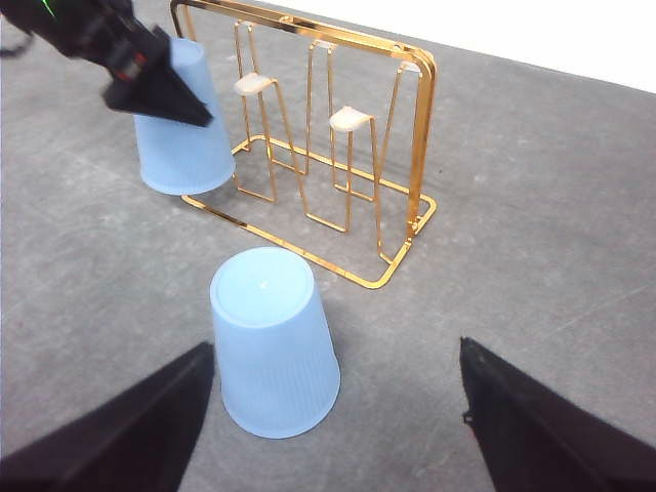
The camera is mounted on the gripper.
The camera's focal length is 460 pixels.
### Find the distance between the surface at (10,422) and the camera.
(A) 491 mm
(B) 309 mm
B

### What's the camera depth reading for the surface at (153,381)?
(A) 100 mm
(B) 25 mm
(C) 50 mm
A

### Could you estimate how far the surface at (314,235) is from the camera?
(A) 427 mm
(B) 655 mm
A

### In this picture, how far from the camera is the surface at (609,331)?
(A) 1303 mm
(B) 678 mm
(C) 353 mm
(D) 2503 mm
C

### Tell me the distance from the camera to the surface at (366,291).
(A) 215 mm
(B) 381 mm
B

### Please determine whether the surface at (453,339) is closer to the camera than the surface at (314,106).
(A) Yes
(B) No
A

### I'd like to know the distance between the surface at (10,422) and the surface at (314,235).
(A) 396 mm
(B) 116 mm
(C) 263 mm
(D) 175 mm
C

